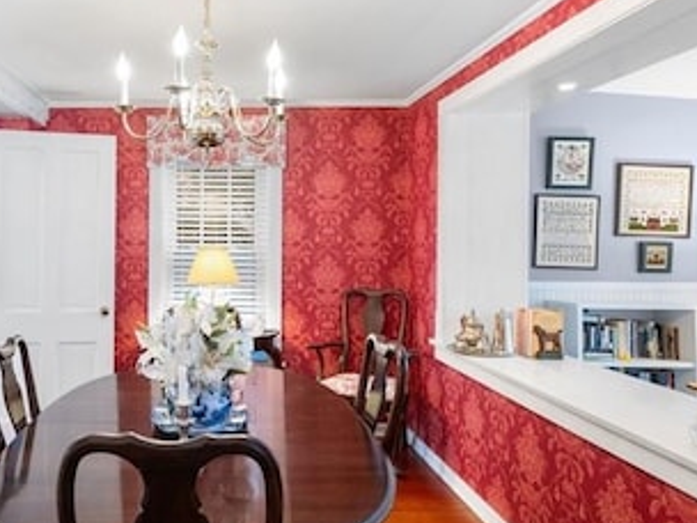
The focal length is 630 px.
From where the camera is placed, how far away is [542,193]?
487 cm

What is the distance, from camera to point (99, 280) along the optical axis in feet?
13.0

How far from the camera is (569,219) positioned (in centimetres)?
492

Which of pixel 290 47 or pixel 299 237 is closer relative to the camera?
pixel 290 47

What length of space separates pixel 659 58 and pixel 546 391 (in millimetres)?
1419

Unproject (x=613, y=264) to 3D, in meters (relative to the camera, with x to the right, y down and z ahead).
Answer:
(1.79, 0.01, 5.02)

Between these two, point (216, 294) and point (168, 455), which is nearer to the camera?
point (168, 455)

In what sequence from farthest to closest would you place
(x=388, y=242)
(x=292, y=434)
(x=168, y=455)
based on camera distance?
(x=388, y=242)
(x=292, y=434)
(x=168, y=455)

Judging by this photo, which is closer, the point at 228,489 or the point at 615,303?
the point at 228,489

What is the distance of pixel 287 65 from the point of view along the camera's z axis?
140 inches

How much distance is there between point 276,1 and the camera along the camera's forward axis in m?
2.58

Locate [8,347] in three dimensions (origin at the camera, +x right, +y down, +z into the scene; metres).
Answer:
(-1.30, 0.33, 2.22)

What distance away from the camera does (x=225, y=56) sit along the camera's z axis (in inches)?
130

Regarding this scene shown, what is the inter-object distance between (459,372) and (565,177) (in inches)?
71.7

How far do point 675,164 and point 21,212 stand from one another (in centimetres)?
458

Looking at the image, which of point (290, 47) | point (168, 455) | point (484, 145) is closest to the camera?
point (168, 455)

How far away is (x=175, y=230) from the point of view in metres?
4.44

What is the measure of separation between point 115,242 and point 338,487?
10.0 feet

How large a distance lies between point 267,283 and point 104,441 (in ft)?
11.3

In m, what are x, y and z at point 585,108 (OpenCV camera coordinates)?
(1.60, -1.09, 4.94)

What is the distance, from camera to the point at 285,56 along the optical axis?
337 cm

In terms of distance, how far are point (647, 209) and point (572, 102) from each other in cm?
94

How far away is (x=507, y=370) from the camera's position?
10.9 feet
